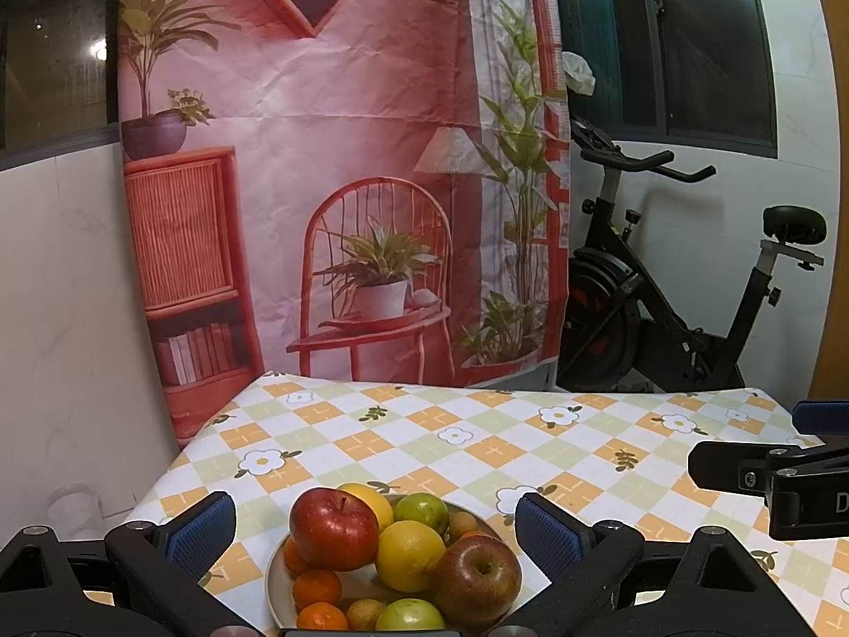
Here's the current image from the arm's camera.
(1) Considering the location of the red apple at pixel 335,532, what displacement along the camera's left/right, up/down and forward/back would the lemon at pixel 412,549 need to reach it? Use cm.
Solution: left by 5.5 centimeters, up by 1.5 centimeters, back by 0.7 centimeters
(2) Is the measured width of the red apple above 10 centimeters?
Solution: no
